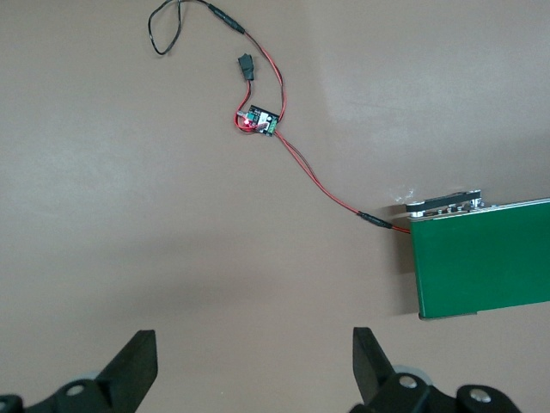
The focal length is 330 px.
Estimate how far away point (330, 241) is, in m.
0.557
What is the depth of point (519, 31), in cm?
51.0
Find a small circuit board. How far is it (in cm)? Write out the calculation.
Location: (259, 116)
Endpoints: (246, 114), (275, 126)
Size in pixels = √((275 − 246)² + (126 − 114)²) = 31 px
Real size ≈ 5.0 cm
Depth = focal length × real size / size in pixels = 330 × 5.0 / 31 = 53.2 cm
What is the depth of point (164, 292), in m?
0.574
